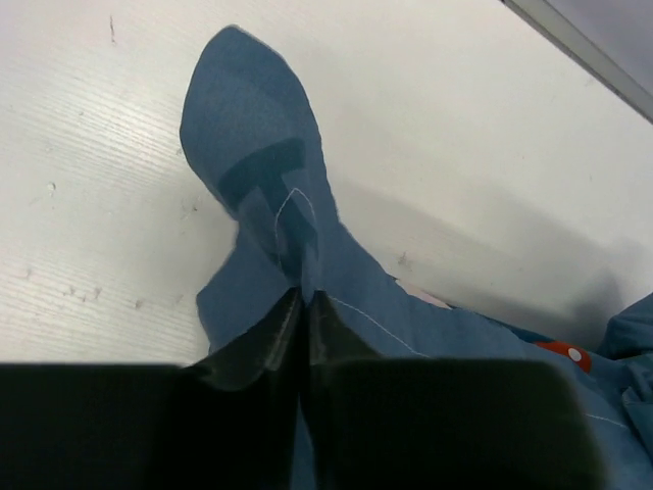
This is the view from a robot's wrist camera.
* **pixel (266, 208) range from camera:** 16 cm
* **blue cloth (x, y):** (270, 204)
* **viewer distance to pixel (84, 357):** 30 cm
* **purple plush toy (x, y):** purple plush toy not found
